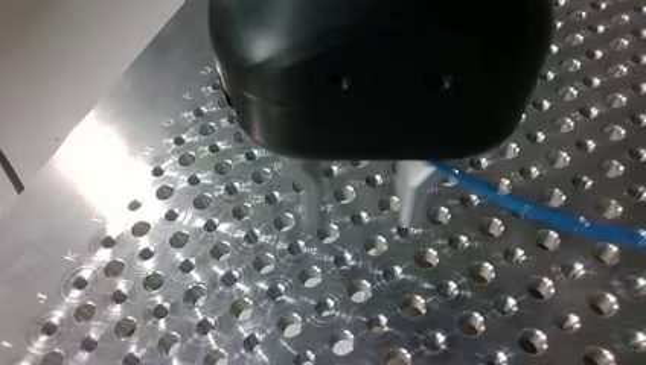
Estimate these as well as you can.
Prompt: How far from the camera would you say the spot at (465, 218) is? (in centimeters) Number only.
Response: 18.5

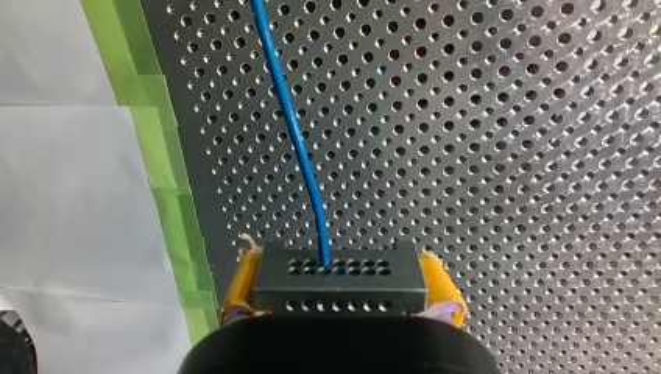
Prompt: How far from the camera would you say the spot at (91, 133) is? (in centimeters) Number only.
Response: 43.9

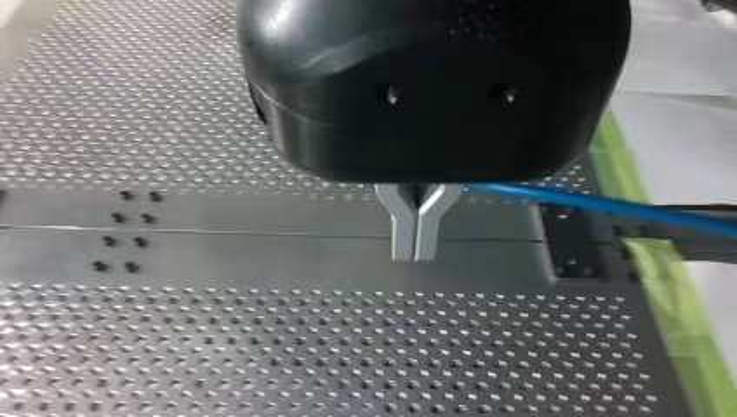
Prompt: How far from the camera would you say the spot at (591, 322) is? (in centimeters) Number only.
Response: 50.7

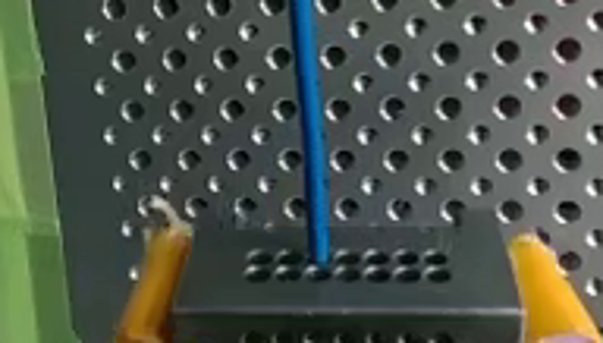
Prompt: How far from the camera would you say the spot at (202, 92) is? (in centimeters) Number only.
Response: 35.0

